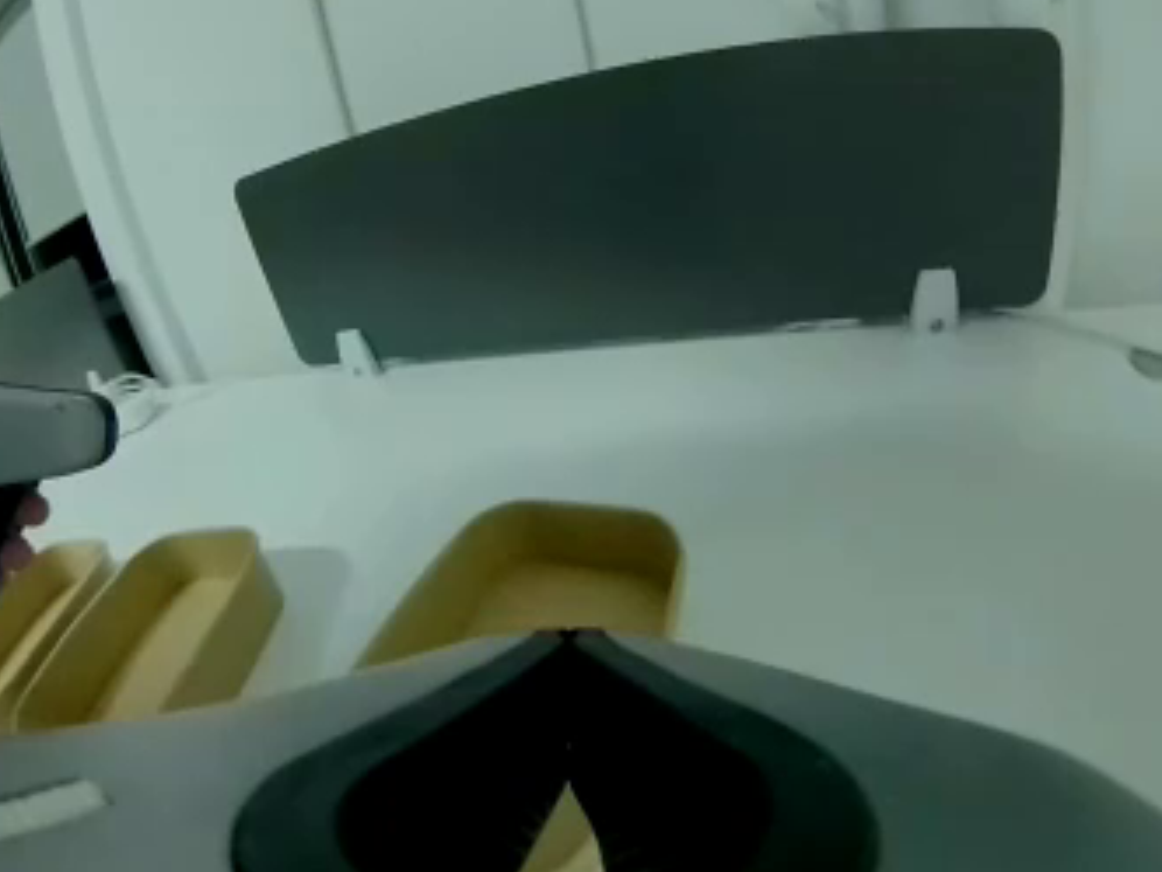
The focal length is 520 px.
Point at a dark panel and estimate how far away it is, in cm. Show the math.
Position in the image: (670, 218)
Opposite edges: (644, 59), (662, 343)
Apparent span = √((662 - 644)² + (343 - 59)²) = 285 px
Real span ≈ 24.7 cm
Distance from the camera = focal length · real span / apparent span = 520 · 24.7 / 285 = 45.1 cm
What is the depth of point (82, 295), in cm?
67.3
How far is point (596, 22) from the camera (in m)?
0.478
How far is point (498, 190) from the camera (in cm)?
45.6
